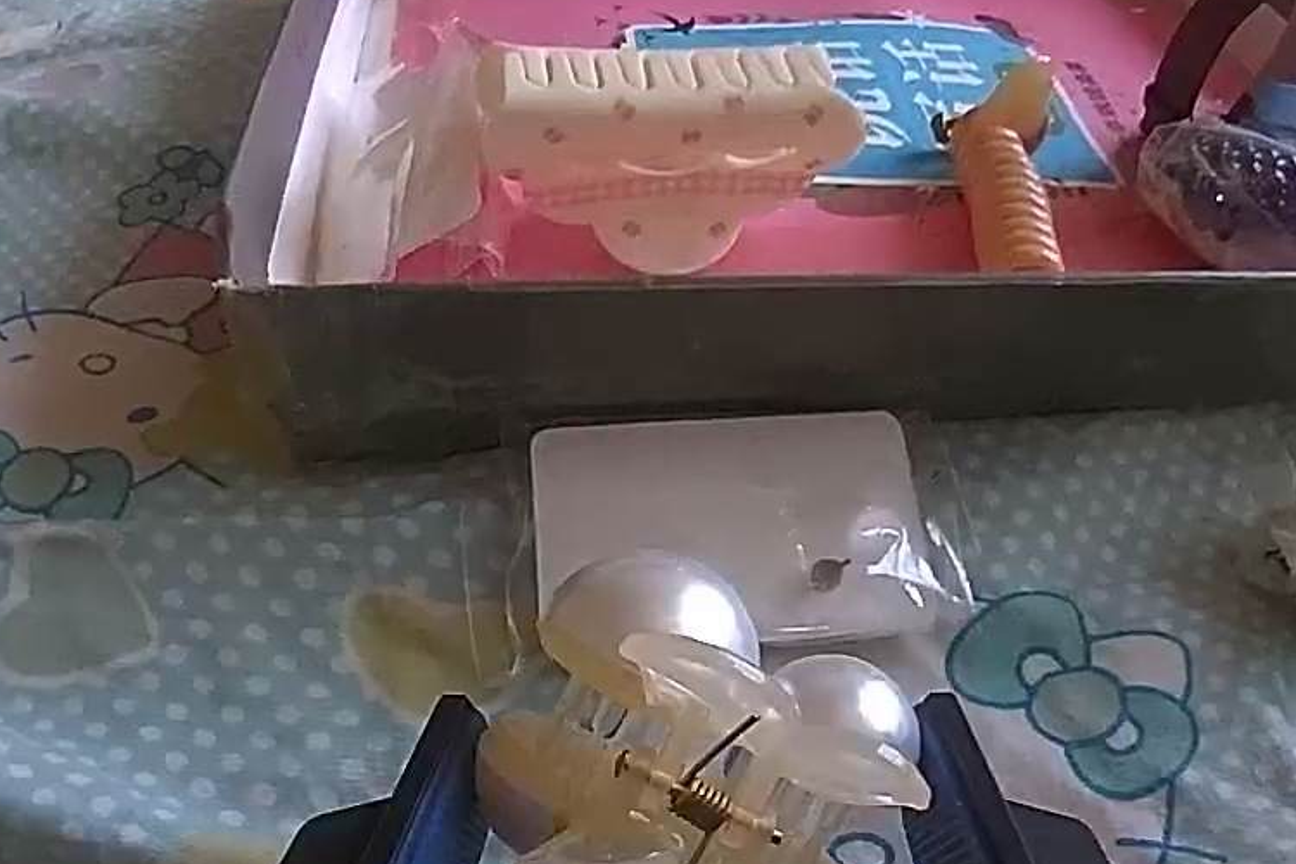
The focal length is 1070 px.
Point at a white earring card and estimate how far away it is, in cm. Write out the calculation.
Position in the image: (728, 519)
Edges: (536, 543), (922, 525)
Span in the image = √((922 − 536)² + (543 − 525)²) = 386 px
Physical span ≈ 6.4 cm
Distance = focal length × physical span ÷ span in the image = 1070 × 6.4 ÷ 386 = 17.7 cm
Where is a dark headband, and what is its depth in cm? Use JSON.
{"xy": [1232, 2], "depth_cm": 22.2}
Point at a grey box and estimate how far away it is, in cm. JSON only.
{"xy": [918, 363], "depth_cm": 18.2}
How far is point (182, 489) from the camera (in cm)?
17.4
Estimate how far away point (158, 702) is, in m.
0.150
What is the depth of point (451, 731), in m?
0.106
